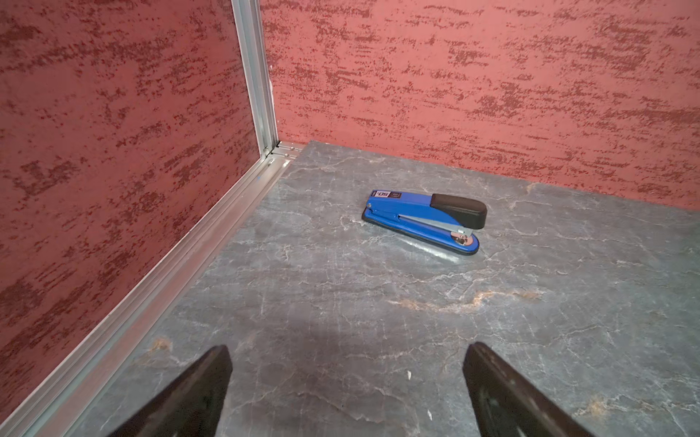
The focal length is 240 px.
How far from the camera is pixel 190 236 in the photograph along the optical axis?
1.192ft

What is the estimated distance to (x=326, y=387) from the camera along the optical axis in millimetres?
205

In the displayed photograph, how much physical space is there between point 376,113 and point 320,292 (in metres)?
0.34

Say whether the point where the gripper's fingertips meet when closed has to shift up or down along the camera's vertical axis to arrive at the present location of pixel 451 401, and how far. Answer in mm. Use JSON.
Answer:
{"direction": "down", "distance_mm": 93}

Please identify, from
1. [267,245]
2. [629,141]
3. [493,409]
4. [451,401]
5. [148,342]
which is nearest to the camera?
[493,409]

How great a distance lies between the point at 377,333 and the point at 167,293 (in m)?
0.23

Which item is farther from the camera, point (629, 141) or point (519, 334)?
point (629, 141)

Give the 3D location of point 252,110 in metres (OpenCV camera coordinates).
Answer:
(-0.187, -0.197, 0.484)

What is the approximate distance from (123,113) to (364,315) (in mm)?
325

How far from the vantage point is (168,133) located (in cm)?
31.9

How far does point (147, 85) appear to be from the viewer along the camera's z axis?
283 mm

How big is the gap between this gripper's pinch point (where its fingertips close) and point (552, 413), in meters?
0.06

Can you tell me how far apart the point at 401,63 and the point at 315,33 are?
152 millimetres

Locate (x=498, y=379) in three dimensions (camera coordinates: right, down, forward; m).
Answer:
(0.046, 0.047, 0.075)

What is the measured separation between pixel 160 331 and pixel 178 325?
0.050 feet

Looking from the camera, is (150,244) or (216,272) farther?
(150,244)

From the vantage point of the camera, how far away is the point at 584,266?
31.4 centimetres

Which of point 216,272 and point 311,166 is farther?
point 311,166

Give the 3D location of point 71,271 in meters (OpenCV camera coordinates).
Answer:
(-0.274, 0.051, 0.243)

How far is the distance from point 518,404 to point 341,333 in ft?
0.62

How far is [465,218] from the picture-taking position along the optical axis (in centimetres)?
29.5

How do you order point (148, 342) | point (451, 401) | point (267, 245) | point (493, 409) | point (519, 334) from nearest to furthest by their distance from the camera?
point (493, 409) < point (451, 401) < point (148, 342) < point (519, 334) < point (267, 245)

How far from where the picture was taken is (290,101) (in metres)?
0.49

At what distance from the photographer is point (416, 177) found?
0.44 metres

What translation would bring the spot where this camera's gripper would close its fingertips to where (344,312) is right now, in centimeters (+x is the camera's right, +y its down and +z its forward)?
(-0.3, 4.2, 15.8)

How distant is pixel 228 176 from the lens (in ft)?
1.48

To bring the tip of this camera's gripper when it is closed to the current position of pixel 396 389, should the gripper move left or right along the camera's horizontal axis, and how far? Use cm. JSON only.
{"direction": "right", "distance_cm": 4.1}
